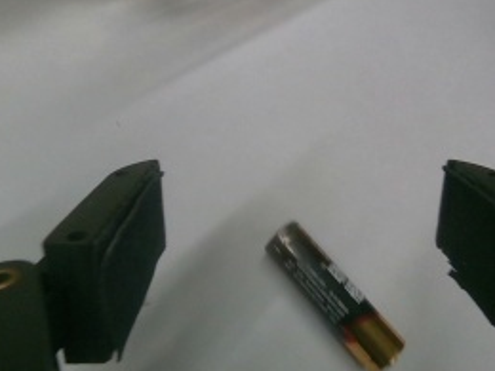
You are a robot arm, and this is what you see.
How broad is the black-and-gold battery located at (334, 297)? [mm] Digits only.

13

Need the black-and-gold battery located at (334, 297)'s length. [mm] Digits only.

49

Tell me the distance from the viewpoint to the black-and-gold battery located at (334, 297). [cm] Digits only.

12.2

